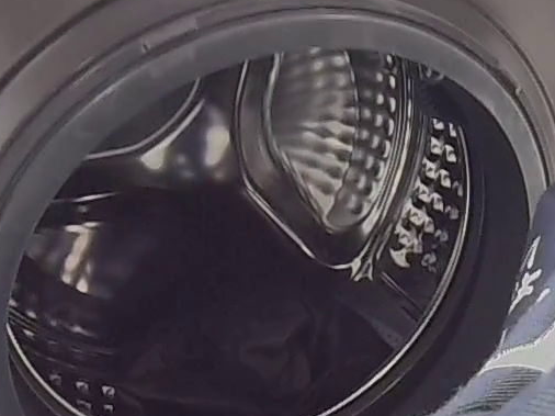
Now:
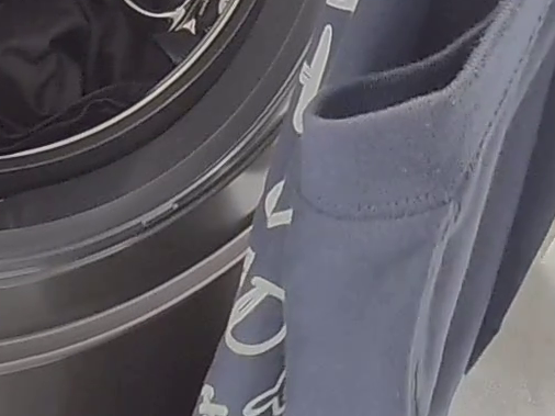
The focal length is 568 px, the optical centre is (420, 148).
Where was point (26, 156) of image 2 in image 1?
out of view
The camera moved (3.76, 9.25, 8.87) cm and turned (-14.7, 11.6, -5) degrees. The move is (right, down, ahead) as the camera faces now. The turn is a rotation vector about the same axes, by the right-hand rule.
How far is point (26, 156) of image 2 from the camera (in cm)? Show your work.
Same point in image 1: out of view, so can't triangulate
Depth ≈ 29.2 cm
